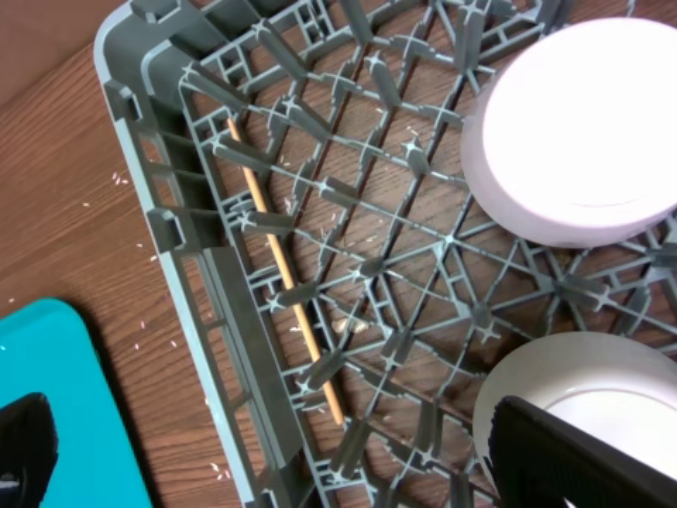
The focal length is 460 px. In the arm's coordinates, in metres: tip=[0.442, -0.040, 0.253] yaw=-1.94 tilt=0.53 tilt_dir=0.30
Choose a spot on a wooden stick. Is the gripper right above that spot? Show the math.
Wooden stick: at (277, 251)
Spot straight below the gripper: (392, 296)
Error right in the image ≈ -0.081 m
Error up in the image ≈ 0.031 m
Image right, in the arm's axes = (cos(yaw), sin(yaw)) = (cos(-1.94), sin(-1.94)) = (-0.361, -0.933)
Image up, in the arm's axes = (-sin(yaw), cos(yaw)) = (0.933, -0.361)
Move = error right · image right + error up · image up = -0.081 · (-0.361, -0.933) + 0.031 · (0.933, -0.361) = (0.058, 0.064) m
New position = tip + move = (0.442, -0.040) + (0.058, 0.064) = (0.500, 0.024) m
Distance to move = √(0.058² + 0.064²) = 0.086 m
Lined up (within 0.02 m)? 0.086 ≥ 0.02, so no
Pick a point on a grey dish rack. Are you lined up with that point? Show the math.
Grey dish rack: at (177, 150)
Spot straight below the gripper: (392, 296)
Error right in the image ≈ -0.158 m
Error up in the image ≈ 0.107 m
Image right, in the arm's axes = (cos(yaw), sin(yaw)) = (cos(-1.94), sin(-1.94)) = (-0.361, -0.933)
Image up, in the arm's axes = (-sin(yaw), cos(yaw)) = (0.933, -0.361)
Move = error right · image right + error up · image up = -0.158 · (-0.361, -0.933) + 0.107 · (0.933, -0.361) = (0.157, 0.109) m
New position = tip + move = (0.442, -0.040) + (0.157, 0.109) = (0.599, 0.069) m
Distance to move = √(0.157² + 0.109²) = 0.191 m
Lined up (within 0.02 m)? 0.191 ≥ 0.02, so no
